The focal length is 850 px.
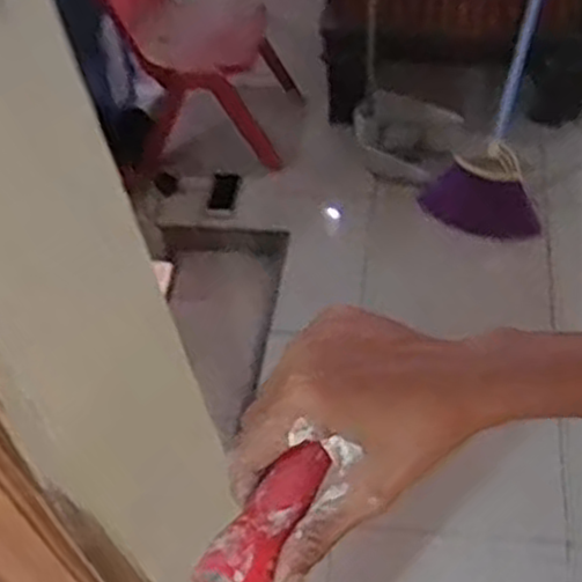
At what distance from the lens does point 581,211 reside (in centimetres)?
194.4

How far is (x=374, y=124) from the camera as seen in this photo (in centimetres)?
196.7

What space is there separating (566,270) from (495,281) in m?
0.170

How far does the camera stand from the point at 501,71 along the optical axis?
185.9 centimetres

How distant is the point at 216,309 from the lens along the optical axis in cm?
197.4

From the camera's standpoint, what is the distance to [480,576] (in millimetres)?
1464

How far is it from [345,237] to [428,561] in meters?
0.921

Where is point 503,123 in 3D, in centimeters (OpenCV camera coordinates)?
(48.2, -38.0, 187.8)

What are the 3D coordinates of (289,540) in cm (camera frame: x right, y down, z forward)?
(0.0, 10.7, 38.0)

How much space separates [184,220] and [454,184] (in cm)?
62.3

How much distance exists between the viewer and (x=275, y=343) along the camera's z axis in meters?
1.865

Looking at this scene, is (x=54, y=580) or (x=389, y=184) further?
(x=389, y=184)

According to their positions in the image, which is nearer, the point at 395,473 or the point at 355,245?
the point at 395,473

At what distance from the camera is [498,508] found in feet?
4.765

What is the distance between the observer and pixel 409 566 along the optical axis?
1.466 m

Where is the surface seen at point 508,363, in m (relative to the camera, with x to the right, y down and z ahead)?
(0.098, 0.033, 0.381)

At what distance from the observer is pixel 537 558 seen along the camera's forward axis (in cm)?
145.1

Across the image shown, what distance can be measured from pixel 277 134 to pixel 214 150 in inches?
9.34

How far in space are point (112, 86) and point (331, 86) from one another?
0.546 meters

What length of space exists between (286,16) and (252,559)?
1927mm

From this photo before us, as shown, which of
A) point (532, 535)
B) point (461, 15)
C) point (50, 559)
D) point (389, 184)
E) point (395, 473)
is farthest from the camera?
point (389, 184)

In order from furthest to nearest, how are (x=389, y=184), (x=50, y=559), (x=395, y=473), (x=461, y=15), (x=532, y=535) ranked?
(x=389, y=184) → (x=461, y=15) → (x=532, y=535) → (x=50, y=559) → (x=395, y=473)
